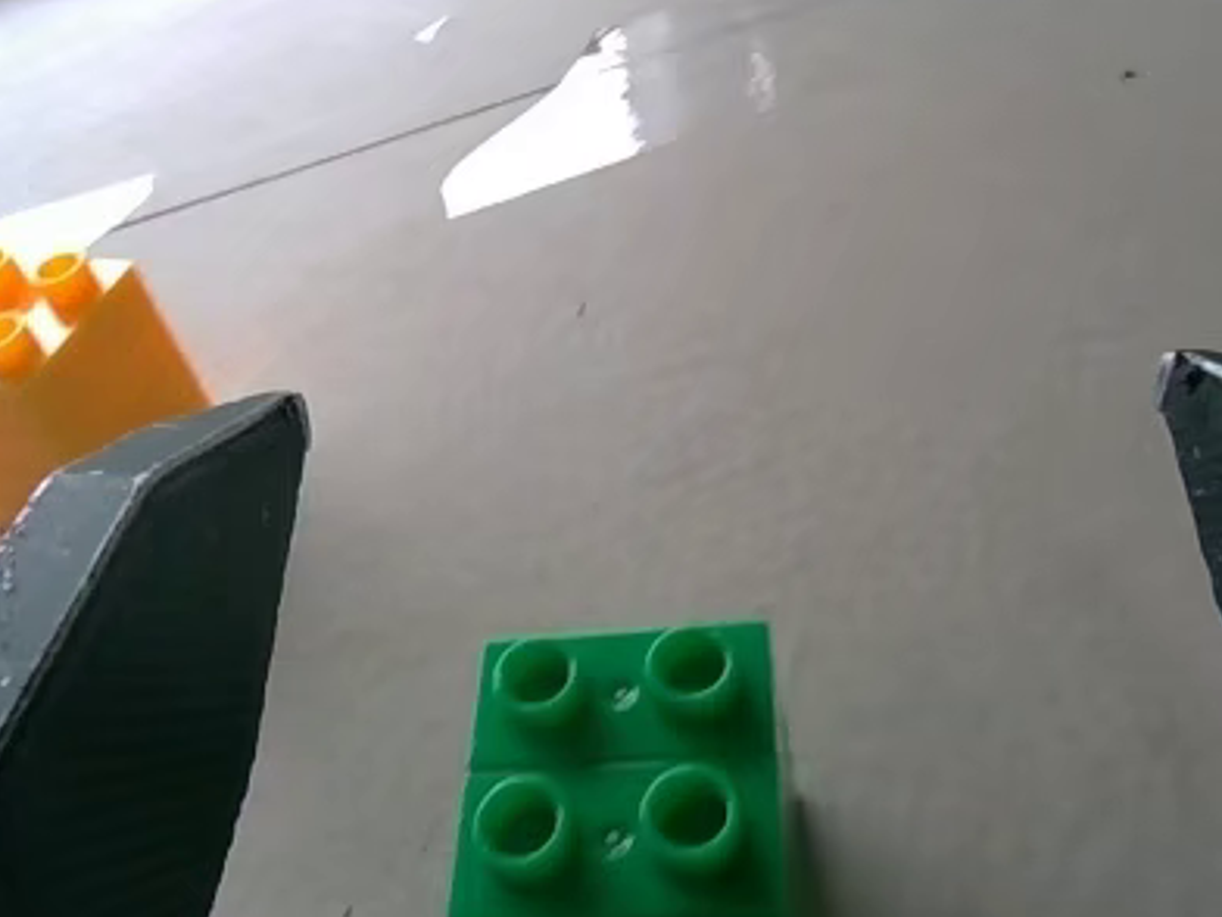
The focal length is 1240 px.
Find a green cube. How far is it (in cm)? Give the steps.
Location: (621, 912)
Edge pixels: (455, 862), (791, 839)
Size in the image = √((791 - 455)² + (862 - 839)²) = 337 px
True size ≈ 3.0 cm
Distance = focal length · true size / size in the image = 1240 · 3.0 / 337 = 11.0 cm
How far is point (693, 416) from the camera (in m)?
0.202
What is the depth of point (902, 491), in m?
0.180
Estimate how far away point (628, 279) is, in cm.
23.5
